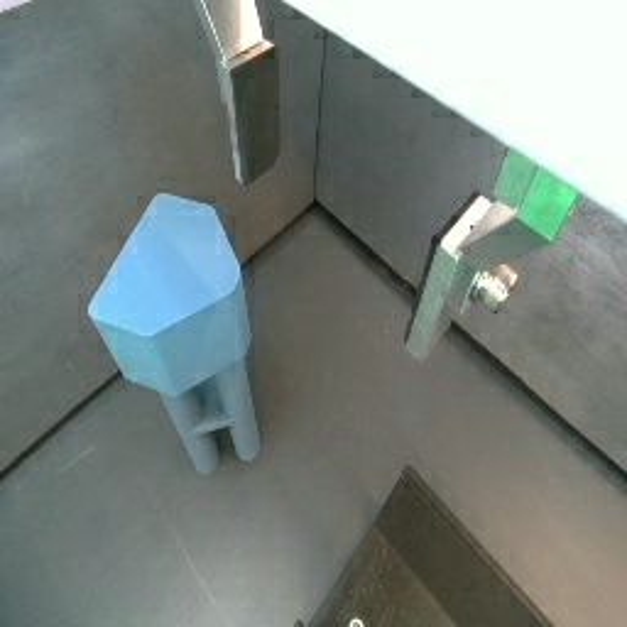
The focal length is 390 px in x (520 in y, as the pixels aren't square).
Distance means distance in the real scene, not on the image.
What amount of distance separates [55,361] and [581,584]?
0.392 metres

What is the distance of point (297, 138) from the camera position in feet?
1.298

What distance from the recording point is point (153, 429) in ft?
0.987

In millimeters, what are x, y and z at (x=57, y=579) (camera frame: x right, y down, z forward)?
(-166, 131, 253)

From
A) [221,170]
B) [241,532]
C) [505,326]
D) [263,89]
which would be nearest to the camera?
[263,89]

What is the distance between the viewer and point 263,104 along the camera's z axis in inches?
6.17

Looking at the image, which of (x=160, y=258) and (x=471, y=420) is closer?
(x=160, y=258)

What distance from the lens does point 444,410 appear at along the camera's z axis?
0.307m

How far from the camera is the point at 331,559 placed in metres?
0.258

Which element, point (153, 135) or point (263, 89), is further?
point (153, 135)

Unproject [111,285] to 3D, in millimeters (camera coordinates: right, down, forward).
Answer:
(-88, -10, 172)

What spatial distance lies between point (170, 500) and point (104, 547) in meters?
0.047

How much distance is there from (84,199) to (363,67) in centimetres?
27.6

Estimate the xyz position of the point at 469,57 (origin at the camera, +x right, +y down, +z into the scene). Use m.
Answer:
(0.030, -0.035, 0.069)

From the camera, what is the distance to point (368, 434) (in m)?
0.298

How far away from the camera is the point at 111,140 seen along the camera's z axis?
0.307 m

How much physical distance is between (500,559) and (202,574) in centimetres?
20.1

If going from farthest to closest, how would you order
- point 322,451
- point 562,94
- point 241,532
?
point 322,451 → point 241,532 → point 562,94

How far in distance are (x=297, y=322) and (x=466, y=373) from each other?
149 millimetres

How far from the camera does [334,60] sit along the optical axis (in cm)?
40.4

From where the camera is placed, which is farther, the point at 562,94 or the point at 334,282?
the point at 334,282

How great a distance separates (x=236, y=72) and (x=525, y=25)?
0.361ft

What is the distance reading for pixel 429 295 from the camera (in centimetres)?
12.2
